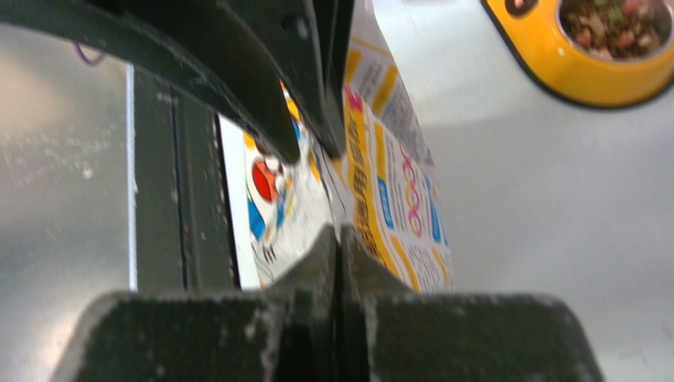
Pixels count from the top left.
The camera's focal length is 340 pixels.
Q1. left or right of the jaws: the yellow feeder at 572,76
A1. Right.

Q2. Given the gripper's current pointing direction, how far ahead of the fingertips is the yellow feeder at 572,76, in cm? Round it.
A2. ~30 cm.

